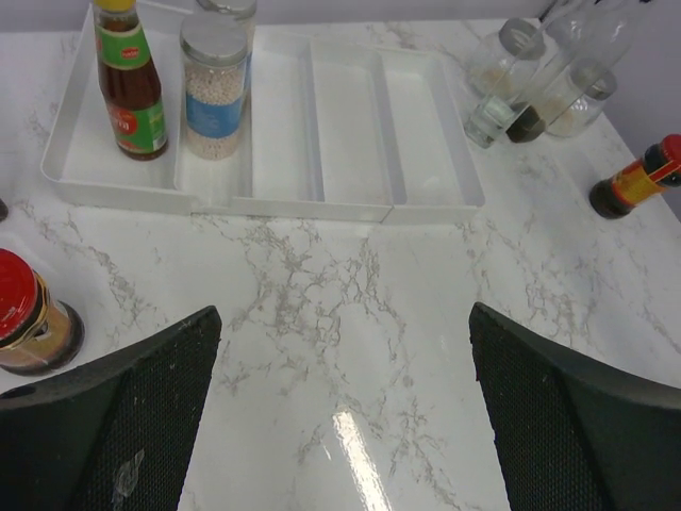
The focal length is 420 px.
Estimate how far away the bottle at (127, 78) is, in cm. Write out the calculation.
Actual size ≈ 5.3 cm
Opposite edges: (100, 87), (155, 70)
Apparent size = √((155 - 100)² + (87 - 70)²) = 58 px
Distance from the camera = focal length × actual size / apparent size = 420 × 5.3 / 58 = 38.4 cm
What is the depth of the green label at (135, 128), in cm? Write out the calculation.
Actual size ≈ 4.8 cm
Opposite edges: (114, 130), (163, 126)
Apparent size = √((163 - 114)² + (130 - 126)²) = 49 px
Distance from the camera = focal length × actual size / apparent size = 420 × 4.8 / 49 = 41.1 cm
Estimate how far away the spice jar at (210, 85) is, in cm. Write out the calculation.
Actual size ≈ 5.4 cm
Opposite edges: (185, 85), (243, 85)
Apparent size = 243 - 185 = 58 px
Distance from the camera = focal length × actual size / apparent size = 420 × 5.4 / 58 = 39.1 cm
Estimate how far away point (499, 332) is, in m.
0.115
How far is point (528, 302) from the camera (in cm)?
54.2
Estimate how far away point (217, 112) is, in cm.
41.7
